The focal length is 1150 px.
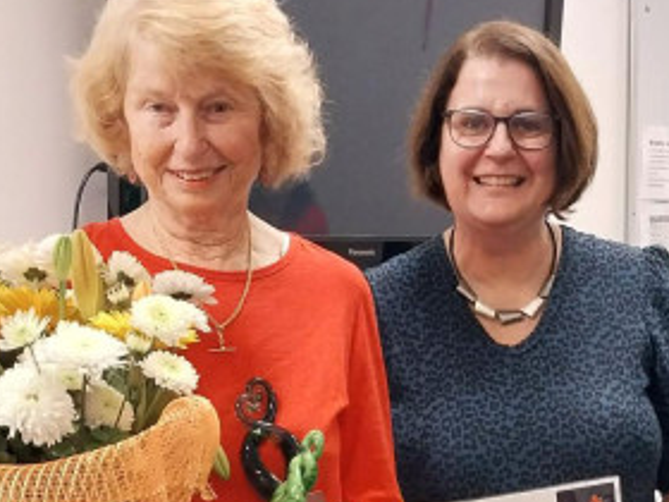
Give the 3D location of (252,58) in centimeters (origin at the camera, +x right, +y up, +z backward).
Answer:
(-8, 19, -115)

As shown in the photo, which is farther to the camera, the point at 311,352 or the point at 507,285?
the point at 507,285

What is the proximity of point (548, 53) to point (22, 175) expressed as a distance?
93 centimetres

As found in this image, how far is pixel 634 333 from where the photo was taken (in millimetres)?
1514

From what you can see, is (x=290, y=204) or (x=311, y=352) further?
(x=290, y=204)

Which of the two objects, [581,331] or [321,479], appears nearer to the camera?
[321,479]

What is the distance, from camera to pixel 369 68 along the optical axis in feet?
7.27

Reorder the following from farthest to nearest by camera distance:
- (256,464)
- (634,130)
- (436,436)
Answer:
(634,130) > (436,436) > (256,464)

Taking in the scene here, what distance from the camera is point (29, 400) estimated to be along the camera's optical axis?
85cm

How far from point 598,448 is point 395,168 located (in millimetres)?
933

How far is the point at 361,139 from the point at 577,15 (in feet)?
2.60

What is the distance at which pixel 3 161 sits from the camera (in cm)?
193

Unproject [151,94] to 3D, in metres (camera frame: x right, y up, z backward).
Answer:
(-0.18, 0.15, -1.15)

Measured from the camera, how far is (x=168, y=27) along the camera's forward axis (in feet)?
3.70

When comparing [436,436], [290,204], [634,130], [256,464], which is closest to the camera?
[256,464]

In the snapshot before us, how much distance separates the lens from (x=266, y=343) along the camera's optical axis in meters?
1.17

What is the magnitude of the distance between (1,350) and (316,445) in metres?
0.30

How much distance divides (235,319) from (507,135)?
1.58ft

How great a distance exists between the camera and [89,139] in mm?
1251

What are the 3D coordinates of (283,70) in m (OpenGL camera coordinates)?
(-0.05, 0.18, -1.18)

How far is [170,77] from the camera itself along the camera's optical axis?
3.74 feet

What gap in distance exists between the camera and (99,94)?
1.20 meters

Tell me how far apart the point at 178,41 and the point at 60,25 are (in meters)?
0.92
